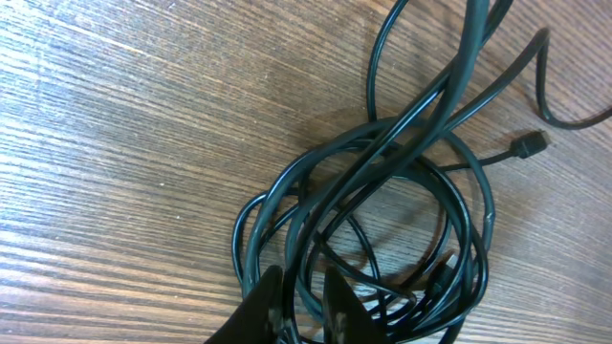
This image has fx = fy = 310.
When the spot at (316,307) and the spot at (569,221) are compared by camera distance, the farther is the spot at (569,221).
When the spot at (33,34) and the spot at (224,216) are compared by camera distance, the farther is the spot at (224,216).
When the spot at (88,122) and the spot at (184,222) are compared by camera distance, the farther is the spot at (184,222).
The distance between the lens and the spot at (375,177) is 4.9 inches.
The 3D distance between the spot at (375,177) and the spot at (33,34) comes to 4.8 inches.
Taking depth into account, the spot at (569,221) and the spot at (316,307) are 7.0 inches apart.
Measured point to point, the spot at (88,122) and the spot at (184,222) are 1.9 inches apart.
